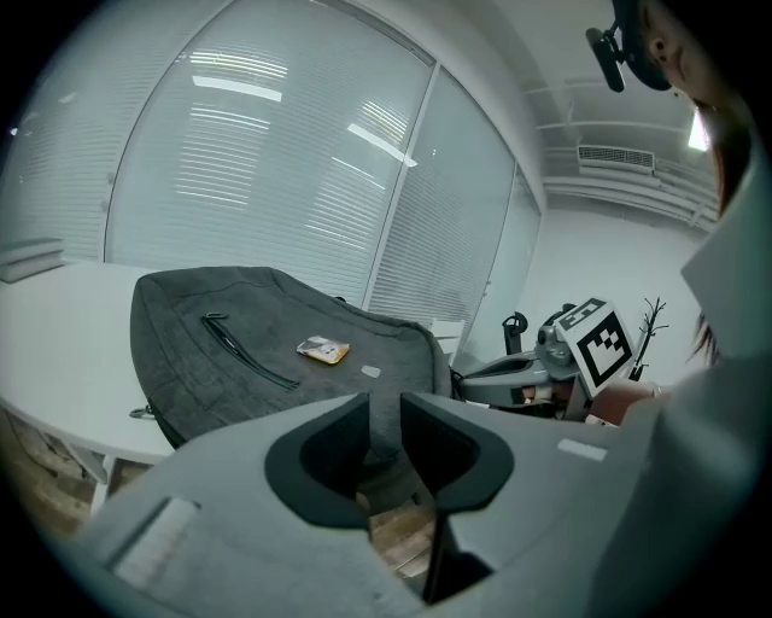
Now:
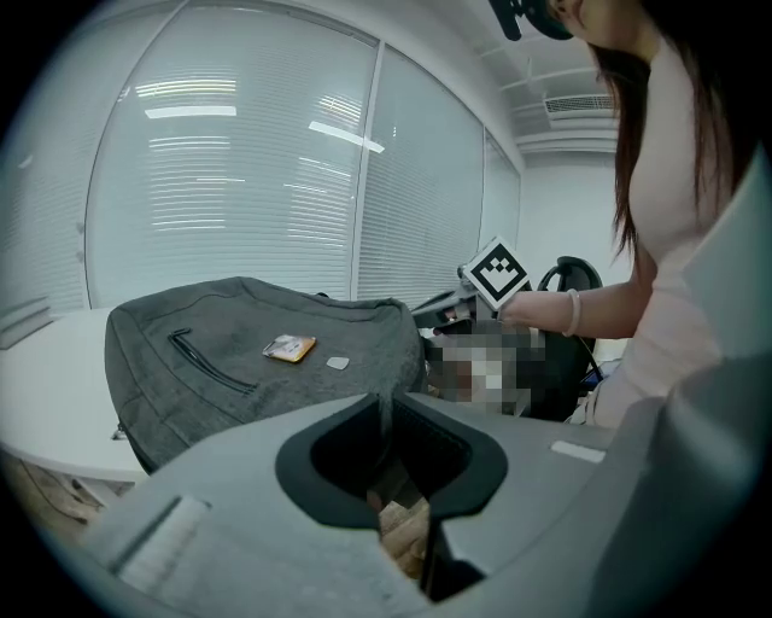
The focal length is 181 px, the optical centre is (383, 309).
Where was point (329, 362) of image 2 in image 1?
[364, 370]
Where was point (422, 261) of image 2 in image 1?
[435, 281]
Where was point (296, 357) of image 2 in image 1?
[333, 360]
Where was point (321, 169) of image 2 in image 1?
[359, 177]
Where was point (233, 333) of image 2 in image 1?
[268, 326]
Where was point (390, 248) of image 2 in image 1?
[408, 263]
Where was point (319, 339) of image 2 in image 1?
[351, 346]
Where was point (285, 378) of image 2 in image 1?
[325, 379]
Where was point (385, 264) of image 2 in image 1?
[400, 278]
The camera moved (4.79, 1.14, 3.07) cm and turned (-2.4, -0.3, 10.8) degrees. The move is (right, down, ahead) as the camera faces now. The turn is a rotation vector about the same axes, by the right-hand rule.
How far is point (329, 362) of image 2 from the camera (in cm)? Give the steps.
In image 1: (364, 370)
Lens distortion: small
Without the rotation = (364, 370) rotated by (2.4, 0.3, -10.8) degrees = (376, 364)
Shift in x = 376 - 329 = 47 px
Pixels from centre = 376 - 383 = -7 px
Depth = (focal length * move right - pixels from centre * move ahead) / shift = (181 * 4.79 - (-7) * 3.07) / 47 = (866.99 - (-21.49)) / 47 = 888.48 / 47 = 18.9 cm
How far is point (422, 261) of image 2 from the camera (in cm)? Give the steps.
In image 1: (435, 281)
Lens distortion: small
Without the rotation = (435, 281) rotated by (2.4, 0.3, -10.8) degrees = (430, 264)
Shift in x = 430 - 422 = 8 px, too small to triangulate
Depth ≈ 102.9 cm
